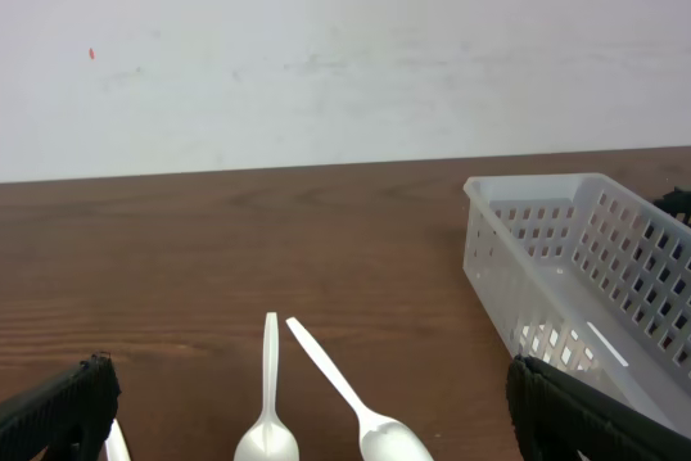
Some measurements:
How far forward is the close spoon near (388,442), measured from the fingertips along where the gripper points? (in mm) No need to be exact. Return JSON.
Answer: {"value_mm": 96}
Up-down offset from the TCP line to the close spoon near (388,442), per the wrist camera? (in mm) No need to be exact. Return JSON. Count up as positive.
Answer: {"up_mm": -149}
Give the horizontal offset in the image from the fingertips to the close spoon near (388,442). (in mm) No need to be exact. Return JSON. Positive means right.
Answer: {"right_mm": 48}
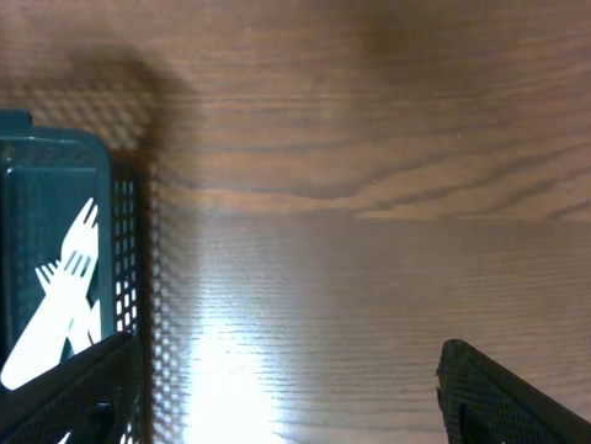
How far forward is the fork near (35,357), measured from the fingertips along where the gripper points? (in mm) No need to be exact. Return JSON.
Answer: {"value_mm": 147}
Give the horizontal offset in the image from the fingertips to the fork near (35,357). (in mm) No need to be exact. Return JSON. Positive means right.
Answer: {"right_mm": -184}
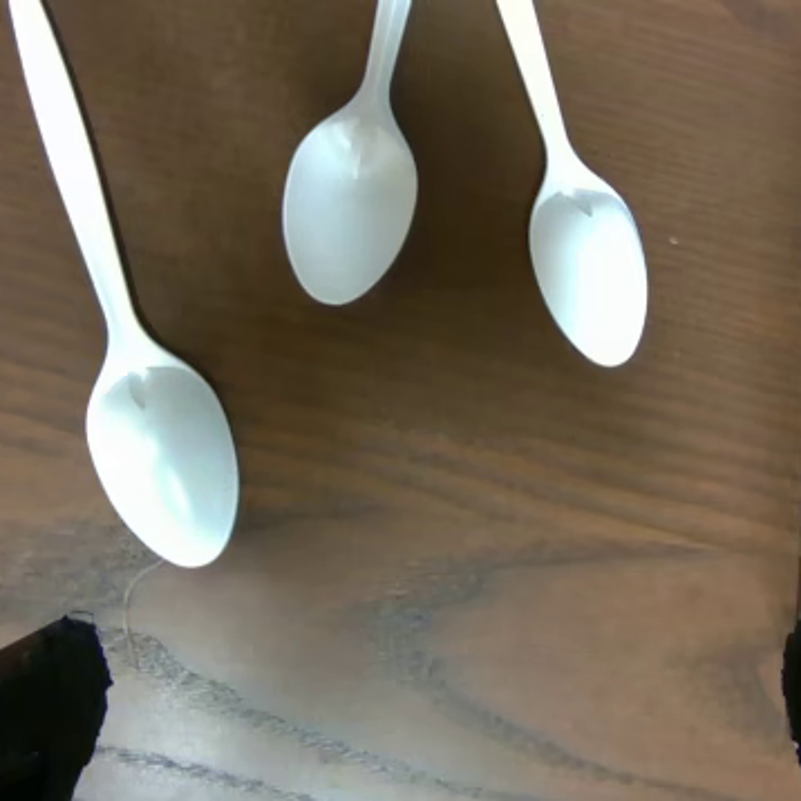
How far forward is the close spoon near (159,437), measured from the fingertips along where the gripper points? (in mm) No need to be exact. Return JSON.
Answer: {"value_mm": 103}
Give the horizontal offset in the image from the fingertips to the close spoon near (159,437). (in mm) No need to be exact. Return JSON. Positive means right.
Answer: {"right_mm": -76}
